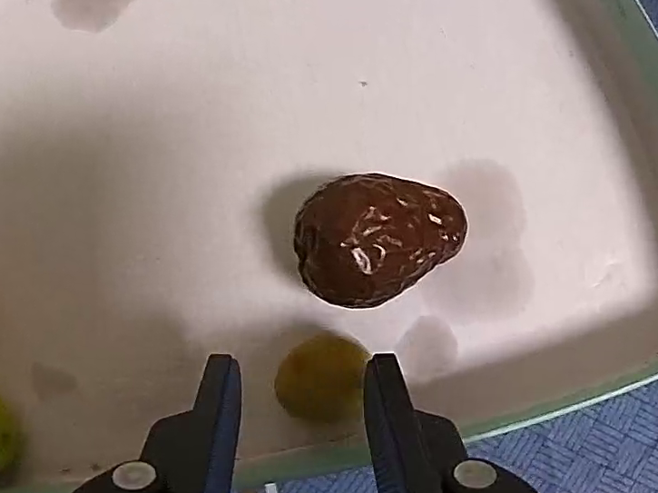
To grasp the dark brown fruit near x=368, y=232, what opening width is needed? 4.2 centimetres
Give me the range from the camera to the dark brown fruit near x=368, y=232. 13.3 centimetres
